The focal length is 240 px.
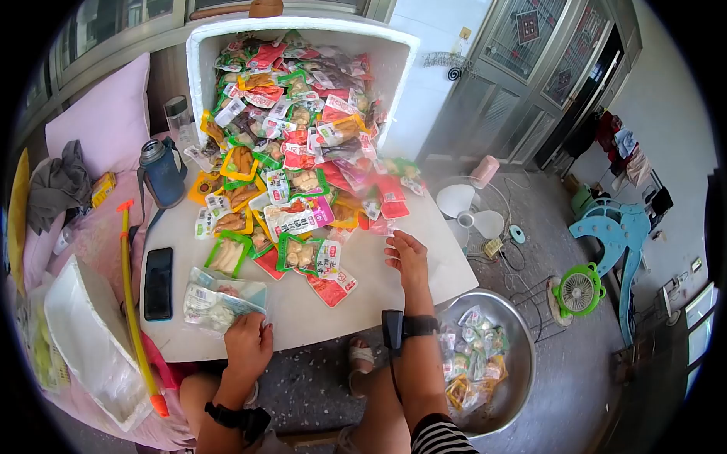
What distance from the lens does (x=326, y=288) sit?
17.60 inches

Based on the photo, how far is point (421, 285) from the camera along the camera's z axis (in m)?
0.400

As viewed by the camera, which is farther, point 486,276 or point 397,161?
point 486,276

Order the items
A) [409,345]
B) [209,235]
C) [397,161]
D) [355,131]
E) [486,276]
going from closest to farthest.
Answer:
[409,345] → [209,235] → [355,131] → [397,161] → [486,276]

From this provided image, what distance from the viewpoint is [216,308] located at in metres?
0.345

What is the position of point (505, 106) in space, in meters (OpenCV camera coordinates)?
(0.912, -0.781, 1.174)

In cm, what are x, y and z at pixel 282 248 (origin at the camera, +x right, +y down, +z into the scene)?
(-15.7, 4.1, 43.9)

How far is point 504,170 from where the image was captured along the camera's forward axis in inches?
72.49

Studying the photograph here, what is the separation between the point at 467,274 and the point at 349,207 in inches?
13.24

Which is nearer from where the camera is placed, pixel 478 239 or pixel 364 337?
pixel 364 337

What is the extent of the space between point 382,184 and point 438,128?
86.6 cm

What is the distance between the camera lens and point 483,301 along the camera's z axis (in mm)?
965

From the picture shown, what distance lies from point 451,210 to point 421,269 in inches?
27.30

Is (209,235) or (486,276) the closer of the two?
(209,235)

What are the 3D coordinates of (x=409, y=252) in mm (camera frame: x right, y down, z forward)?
(86, 47, 431)

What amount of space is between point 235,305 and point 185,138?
21.23 inches

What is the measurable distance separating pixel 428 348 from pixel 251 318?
294 millimetres

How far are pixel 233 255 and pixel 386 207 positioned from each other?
14.28 inches

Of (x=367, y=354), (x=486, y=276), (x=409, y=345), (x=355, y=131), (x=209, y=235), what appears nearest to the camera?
(x=409, y=345)

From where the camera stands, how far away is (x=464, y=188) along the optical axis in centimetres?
95.0

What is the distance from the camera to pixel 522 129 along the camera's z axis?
1.457m

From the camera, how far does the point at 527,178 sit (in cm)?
203.2

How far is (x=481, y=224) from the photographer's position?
3.206 ft
